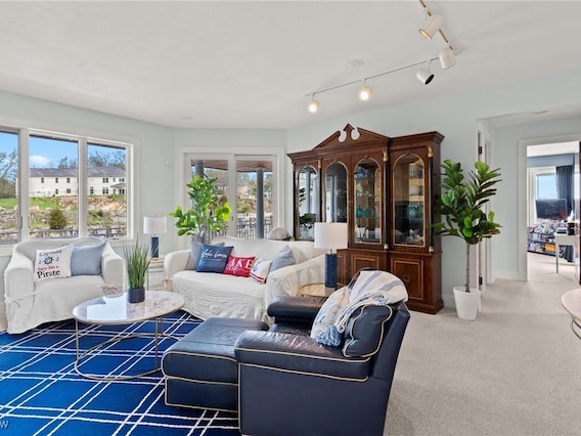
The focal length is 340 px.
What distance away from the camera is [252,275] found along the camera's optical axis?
3792 millimetres

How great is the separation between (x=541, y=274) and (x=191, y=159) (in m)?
6.61

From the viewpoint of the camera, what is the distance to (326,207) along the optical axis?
16.2 feet

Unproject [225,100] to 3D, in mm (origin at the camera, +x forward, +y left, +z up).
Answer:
(4325, 841, 1511)

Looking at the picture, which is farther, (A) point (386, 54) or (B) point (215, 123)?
(B) point (215, 123)

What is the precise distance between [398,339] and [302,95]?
3.34 m

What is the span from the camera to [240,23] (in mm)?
2495

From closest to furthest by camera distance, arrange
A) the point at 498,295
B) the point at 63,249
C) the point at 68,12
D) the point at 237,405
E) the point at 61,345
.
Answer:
the point at 237,405 → the point at 68,12 → the point at 61,345 → the point at 63,249 → the point at 498,295

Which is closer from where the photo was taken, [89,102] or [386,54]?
[386,54]

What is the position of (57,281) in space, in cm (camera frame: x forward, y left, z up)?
(353, 249, -68)

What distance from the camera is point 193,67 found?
129 inches

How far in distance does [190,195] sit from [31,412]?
145 inches

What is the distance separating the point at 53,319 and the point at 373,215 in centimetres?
386

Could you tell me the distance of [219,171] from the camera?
19.2 feet

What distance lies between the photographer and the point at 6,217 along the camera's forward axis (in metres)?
4.04

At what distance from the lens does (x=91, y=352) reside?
2821 mm

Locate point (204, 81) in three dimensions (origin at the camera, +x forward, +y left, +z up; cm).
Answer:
(365, 95, 149)

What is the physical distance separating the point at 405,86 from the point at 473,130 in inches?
40.7

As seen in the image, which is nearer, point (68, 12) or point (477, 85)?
point (68, 12)

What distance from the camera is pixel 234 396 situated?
197cm

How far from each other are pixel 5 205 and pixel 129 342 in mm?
2587

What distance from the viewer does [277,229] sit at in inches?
205

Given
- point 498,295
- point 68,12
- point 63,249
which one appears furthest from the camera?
point 498,295
